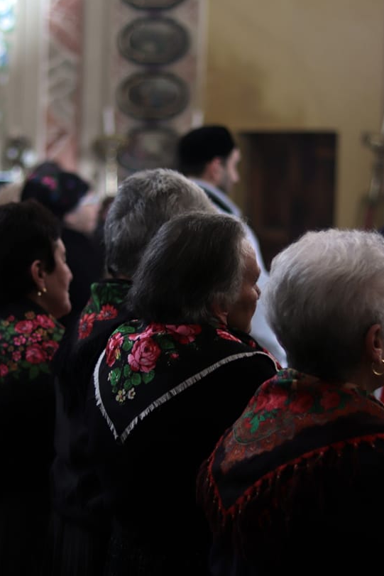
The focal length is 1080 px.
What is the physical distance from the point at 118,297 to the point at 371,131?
796cm

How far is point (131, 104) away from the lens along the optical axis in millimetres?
10600

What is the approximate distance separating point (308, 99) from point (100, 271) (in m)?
7.10

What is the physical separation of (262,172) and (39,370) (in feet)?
26.8

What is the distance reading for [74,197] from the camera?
397 centimetres

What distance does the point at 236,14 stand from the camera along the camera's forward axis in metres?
10.6

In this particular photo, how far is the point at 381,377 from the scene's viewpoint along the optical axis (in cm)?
173

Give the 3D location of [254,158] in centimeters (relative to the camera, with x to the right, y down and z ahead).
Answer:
(62, -128, 1069)

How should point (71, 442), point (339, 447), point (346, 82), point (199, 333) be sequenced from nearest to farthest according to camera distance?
point (339, 447), point (199, 333), point (71, 442), point (346, 82)

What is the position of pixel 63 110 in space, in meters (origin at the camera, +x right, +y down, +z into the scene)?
(-1.29, -1.78, 10.76)

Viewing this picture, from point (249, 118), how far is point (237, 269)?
869cm

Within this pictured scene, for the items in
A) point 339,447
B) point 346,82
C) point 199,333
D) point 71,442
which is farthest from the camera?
point 346,82

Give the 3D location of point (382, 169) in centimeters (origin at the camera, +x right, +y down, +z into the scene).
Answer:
(172, -107, 980)

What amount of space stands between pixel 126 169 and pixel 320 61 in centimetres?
213

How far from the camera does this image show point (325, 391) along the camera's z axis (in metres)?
1.68

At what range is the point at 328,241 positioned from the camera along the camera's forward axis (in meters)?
1.75

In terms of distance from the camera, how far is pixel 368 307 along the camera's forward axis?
170cm

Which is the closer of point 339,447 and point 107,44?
point 339,447

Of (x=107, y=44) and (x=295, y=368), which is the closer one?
(x=295, y=368)

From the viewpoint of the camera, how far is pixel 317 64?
1031 cm

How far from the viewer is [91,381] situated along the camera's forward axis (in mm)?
2280

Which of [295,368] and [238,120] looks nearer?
[295,368]

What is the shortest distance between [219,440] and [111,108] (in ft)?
29.8
